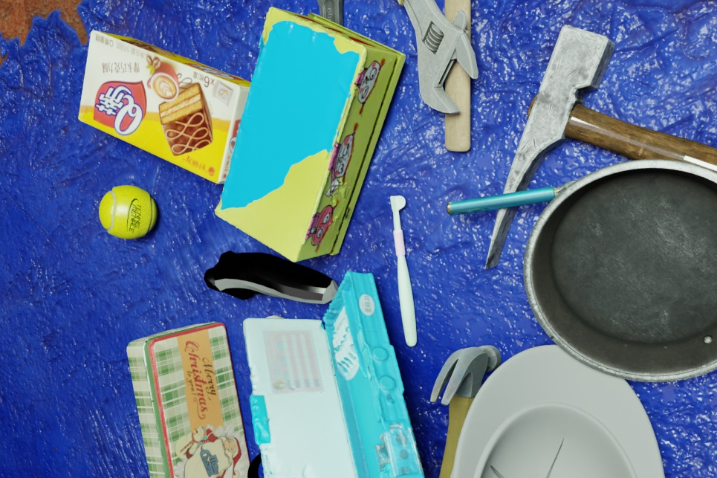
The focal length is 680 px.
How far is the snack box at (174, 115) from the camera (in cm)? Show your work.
Edge pixels: (84, 76), (237, 133)
Physical size across the line of sight ≈ 18.6 cm
Size in pixels = √((237 - 84)² + (133 - 76)²) = 163 px
Distance from the camera = focal length · physical size / size in pixels = 680 · 18.6 / 163 = 77.6 cm
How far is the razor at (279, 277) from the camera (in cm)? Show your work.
Edge pixels: (204, 275), (337, 283)
Physical size across the line of sight ≈ 14.6 cm
Size in pixels = √((337 - 204)² + (283 - 275)²) = 133 px
Distance from the camera = focal length · physical size / size in pixels = 680 · 14.6 / 133 = 74.6 cm
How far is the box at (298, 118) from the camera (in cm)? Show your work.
Edge pixels: (340, 25), (265, 245)
Physical size across the line of sight ≈ 23.0 cm
Size in pixels = √((340 - 265)² + (245 - 25)²) = 232 px
Distance from the camera = focal length · physical size / size in pixels = 680 · 23.0 / 232 = 67.4 cm
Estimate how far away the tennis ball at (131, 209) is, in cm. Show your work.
Edge pixels: (98, 212), (157, 212)
Physical size across the line of sight ≈ 7.1 cm
Size in pixels = 157 - 98 = 59 px
Distance from the camera = focal length · physical size / size in pixels = 680 · 7.1 / 59 = 81.8 cm
